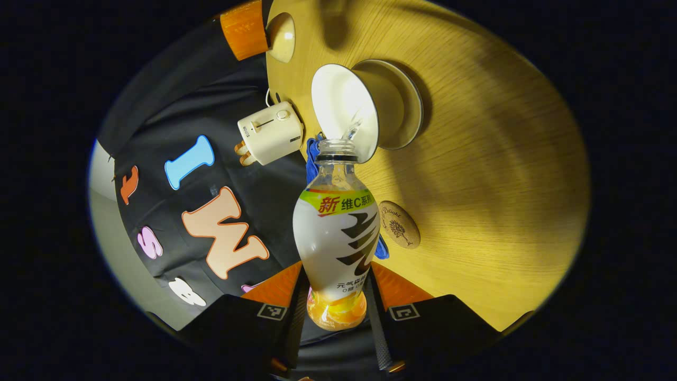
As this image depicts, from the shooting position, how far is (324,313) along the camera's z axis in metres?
0.112

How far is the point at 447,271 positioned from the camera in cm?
18.2

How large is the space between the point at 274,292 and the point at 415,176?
17.3 centimetres

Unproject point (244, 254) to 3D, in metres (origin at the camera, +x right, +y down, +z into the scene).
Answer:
(-0.390, 0.285, 0.581)

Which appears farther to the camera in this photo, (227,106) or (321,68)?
(227,106)

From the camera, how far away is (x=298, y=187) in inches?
27.64

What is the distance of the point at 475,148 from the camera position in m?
0.089

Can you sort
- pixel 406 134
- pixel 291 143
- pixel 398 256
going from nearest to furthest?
pixel 406 134
pixel 398 256
pixel 291 143

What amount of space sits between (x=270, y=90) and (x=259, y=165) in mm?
387

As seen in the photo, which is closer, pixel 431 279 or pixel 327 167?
pixel 327 167

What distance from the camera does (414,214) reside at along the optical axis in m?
0.201

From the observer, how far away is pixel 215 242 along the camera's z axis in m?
0.554

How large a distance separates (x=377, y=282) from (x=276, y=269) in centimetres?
65.8

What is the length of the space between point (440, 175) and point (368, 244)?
100 mm

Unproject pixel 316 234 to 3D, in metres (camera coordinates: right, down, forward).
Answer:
(-0.012, 0.025, 0.089)

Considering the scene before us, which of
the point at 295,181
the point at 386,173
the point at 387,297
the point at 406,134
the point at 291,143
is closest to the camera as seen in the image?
the point at 387,297

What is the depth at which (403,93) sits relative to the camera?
0.106 meters

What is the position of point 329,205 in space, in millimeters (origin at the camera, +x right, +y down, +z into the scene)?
(-5, 7, 90)

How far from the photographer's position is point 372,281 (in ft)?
0.327

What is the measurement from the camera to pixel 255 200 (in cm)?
64.2

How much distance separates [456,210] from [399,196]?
87mm

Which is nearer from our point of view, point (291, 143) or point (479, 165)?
point (479, 165)
